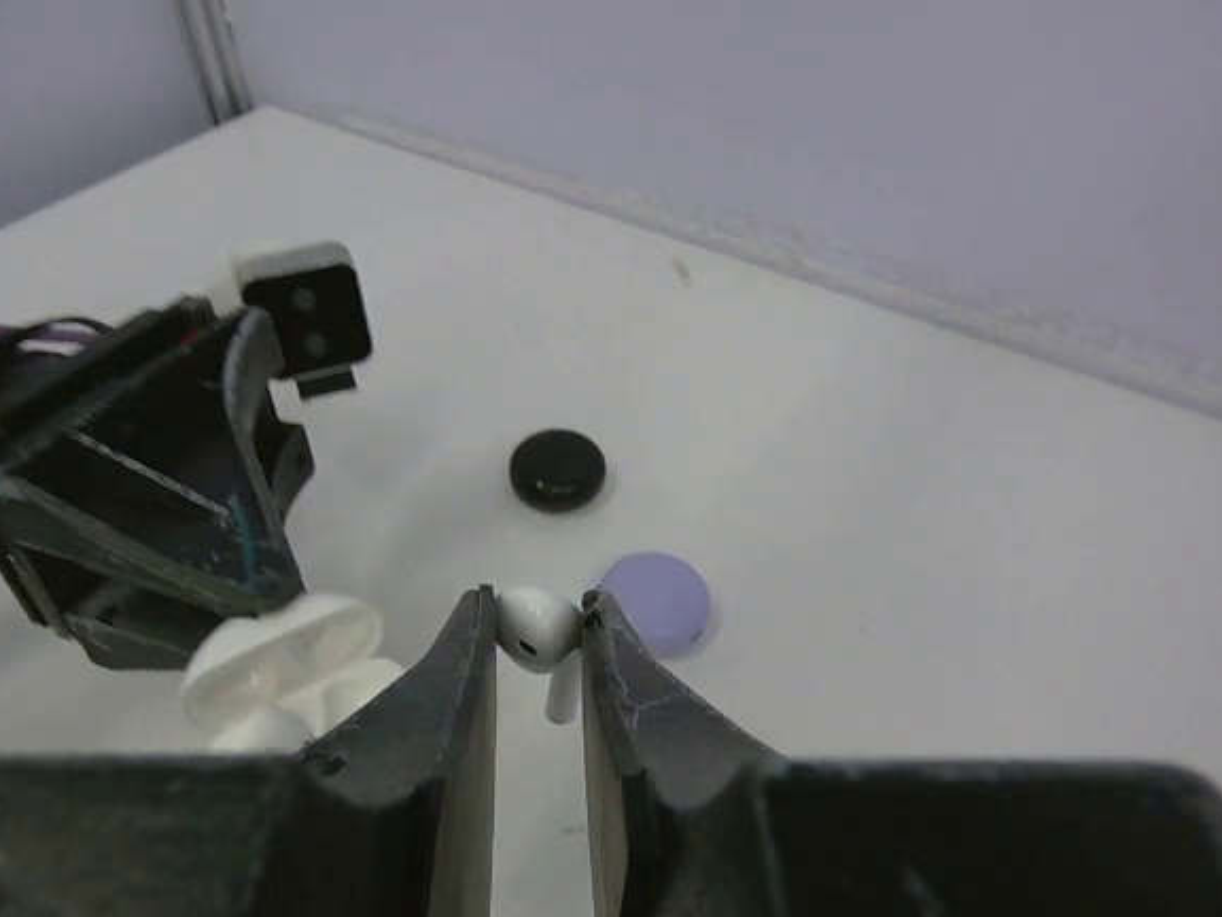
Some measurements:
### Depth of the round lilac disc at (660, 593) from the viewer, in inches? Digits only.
14

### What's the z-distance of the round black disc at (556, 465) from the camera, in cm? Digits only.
41

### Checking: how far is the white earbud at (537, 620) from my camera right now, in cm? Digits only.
13

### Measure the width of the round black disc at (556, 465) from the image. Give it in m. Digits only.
0.05

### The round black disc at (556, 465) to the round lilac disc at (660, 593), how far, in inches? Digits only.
4

